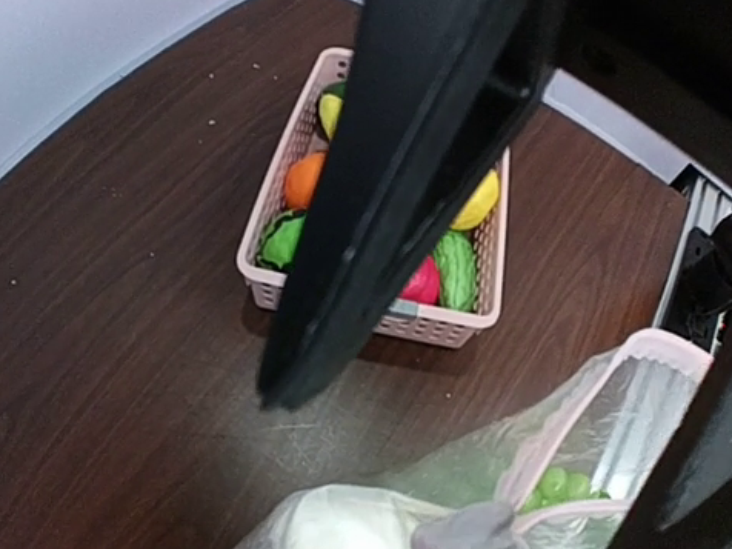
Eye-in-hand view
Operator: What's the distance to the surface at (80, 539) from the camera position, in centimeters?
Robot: Relative to the camera, the surface at (80, 539) sits at a depth of 34.3 centimeters.
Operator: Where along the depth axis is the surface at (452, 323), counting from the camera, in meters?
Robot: Looking through the camera, the surface at (452, 323) is about 0.387 meters away.
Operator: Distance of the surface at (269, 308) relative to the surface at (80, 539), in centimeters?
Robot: The 3D distance between the surface at (80, 539) and the surface at (269, 308) comes to 26.2 centimeters.
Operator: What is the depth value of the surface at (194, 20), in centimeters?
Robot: The z-distance from the camera to the surface at (194, 20) is 66.8 centimeters.
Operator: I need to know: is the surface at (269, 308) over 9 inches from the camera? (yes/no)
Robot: Yes
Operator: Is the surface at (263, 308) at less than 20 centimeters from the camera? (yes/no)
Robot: No
